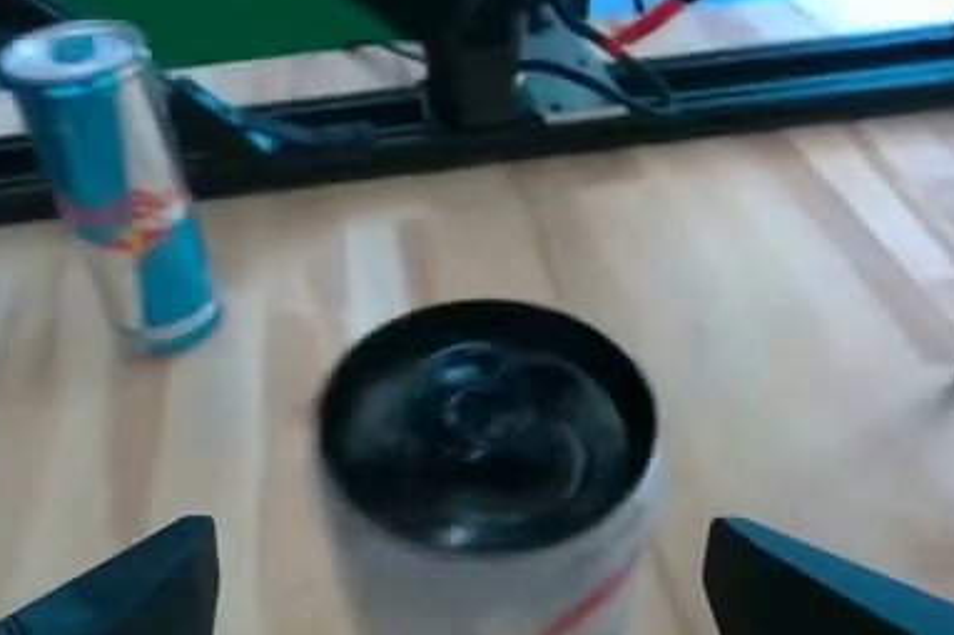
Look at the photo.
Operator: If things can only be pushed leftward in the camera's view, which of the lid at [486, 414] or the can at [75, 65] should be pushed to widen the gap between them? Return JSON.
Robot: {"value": "the can"}
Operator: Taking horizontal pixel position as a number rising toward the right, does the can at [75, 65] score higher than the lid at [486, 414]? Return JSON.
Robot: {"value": "no"}
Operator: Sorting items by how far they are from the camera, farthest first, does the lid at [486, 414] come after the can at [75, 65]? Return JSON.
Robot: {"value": "yes"}
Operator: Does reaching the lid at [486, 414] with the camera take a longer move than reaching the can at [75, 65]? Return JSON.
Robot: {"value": "no"}
